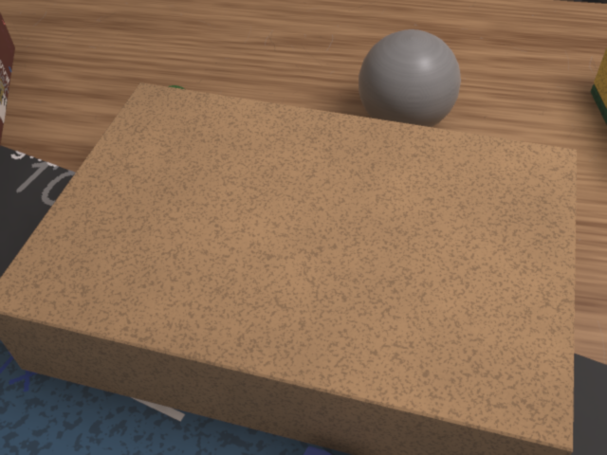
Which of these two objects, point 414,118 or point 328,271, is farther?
point 414,118

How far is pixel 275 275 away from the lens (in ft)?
0.848

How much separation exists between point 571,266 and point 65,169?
0.885 ft

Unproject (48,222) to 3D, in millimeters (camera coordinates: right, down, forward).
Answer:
(-108, -2, 281)

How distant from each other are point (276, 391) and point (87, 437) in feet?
0.291

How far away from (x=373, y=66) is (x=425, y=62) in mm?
28

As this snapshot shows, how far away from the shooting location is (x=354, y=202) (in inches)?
11.14

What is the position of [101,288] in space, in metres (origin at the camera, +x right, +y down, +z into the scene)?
(-0.079, 0.024, 0.257)

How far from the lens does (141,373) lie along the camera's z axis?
0.257 meters

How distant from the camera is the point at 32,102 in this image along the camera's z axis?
414mm

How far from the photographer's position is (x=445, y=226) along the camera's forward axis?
0.273m

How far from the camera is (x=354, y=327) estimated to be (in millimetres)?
242

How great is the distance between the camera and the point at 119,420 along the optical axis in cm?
27.3

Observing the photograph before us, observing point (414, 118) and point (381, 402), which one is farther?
point (414, 118)

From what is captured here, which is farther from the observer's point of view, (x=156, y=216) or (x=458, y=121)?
(x=458, y=121)

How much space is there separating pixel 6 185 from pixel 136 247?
140 millimetres

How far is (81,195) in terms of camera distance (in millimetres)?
290
